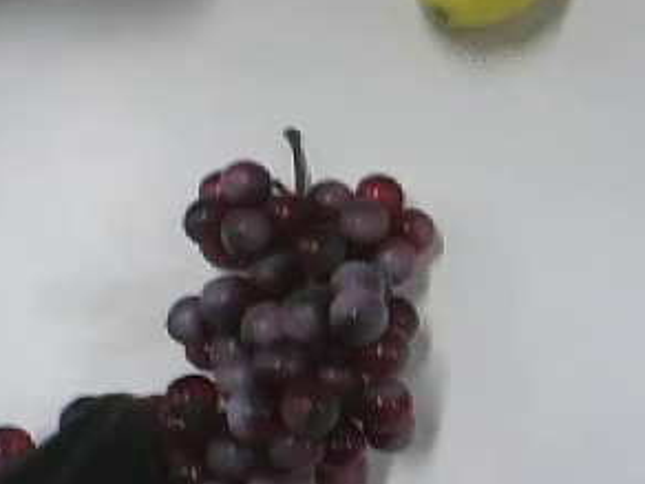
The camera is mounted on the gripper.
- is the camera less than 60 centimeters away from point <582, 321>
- yes
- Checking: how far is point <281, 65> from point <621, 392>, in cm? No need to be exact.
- 18 centimeters
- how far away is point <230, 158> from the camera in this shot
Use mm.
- 425 millimeters
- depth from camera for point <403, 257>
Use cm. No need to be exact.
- 39 centimeters
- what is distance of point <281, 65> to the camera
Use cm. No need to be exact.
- 43 centimeters
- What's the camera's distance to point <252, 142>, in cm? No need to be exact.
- 43 centimeters
